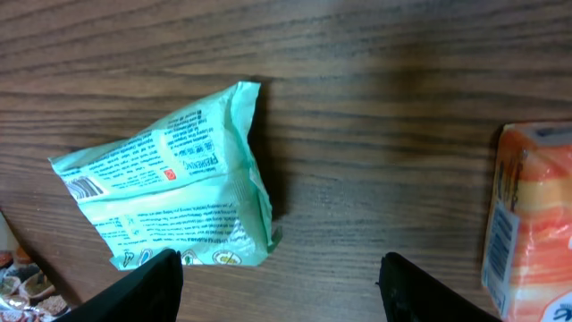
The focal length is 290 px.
Would a line sliding down from the top of the photo reach the orange pack seen at (527, 264) before the crinkled green-and-blue packet seen at (165, 187)?
A: no
B: yes
A
If I tell you to grab whichever is farther right in the image, which do you take, the orange pack seen at (527, 264) or the crinkled green-and-blue packet seen at (165, 187)?
A: the crinkled green-and-blue packet
B: the orange pack
B
Suppose the crinkled green-and-blue packet seen at (165, 187) moved straight down the image without any sideways drift. Would it end up in the right half of the frame?
A: yes
B: no
B
